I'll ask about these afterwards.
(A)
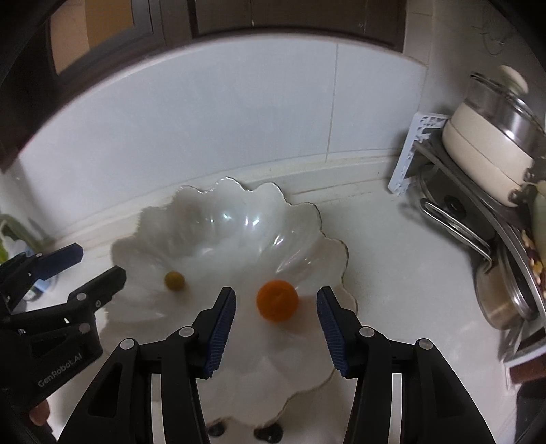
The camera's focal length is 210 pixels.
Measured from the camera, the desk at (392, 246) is 28.5 cm away.
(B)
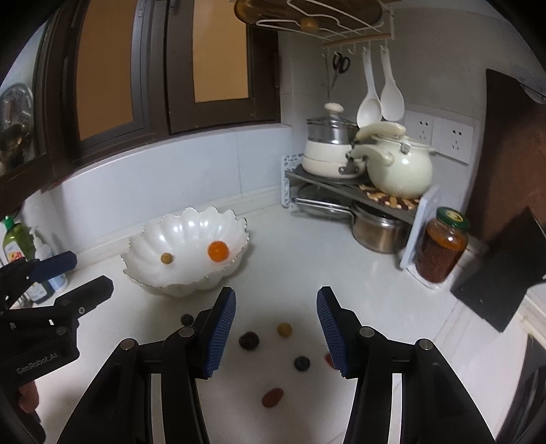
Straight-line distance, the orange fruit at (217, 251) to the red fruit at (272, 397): 29.7 cm.
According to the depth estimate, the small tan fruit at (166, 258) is 41.7 cm from the camera.
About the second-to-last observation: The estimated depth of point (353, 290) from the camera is 24.8 cm.
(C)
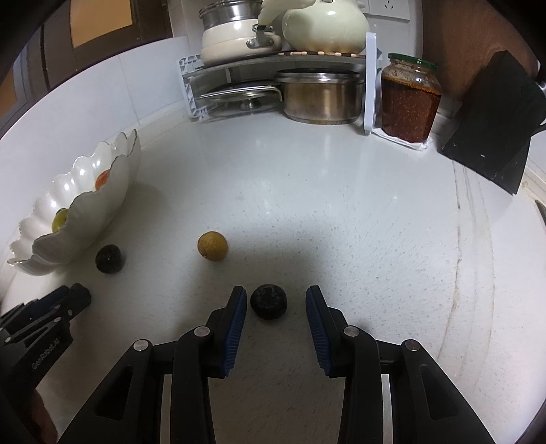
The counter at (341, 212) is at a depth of 17.8 cm.
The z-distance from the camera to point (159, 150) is 33.9 cm.
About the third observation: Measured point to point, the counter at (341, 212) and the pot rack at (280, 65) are 48.7 cm apart.
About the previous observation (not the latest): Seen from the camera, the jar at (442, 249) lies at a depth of 30.8 cm.
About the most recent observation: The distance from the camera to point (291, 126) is 32.8 cm.
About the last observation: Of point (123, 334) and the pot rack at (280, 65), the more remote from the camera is the pot rack at (280, 65).
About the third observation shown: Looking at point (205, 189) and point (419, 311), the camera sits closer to point (419, 311).
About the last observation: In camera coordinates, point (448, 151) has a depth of 23.3 cm.
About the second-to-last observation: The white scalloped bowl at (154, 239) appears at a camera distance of 45.7 cm.
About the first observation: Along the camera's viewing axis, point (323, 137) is 29.4 cm out.
